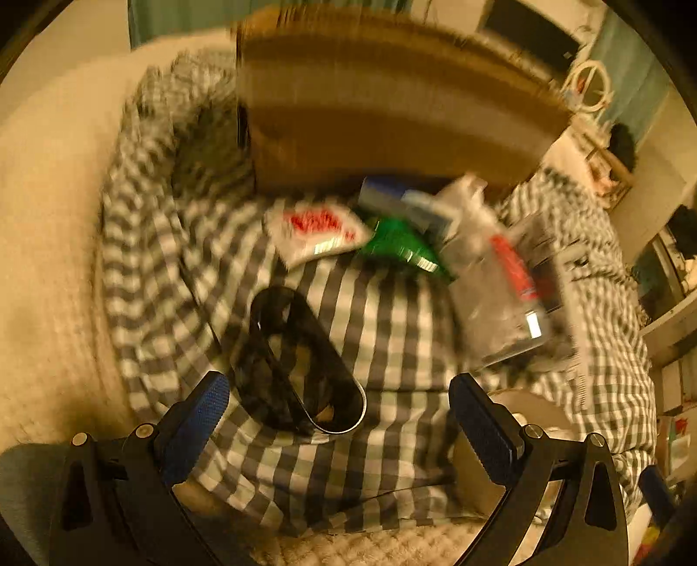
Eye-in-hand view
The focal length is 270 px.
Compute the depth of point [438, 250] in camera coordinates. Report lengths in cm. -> approximately 17.1 cm
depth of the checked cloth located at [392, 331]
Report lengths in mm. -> approximately 158 mm
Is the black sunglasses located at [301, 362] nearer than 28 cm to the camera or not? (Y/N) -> Y
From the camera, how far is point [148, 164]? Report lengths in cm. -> approximately 15.6 cm
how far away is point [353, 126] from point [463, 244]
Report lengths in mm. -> approximately 105 mm
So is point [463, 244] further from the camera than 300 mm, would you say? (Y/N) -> N
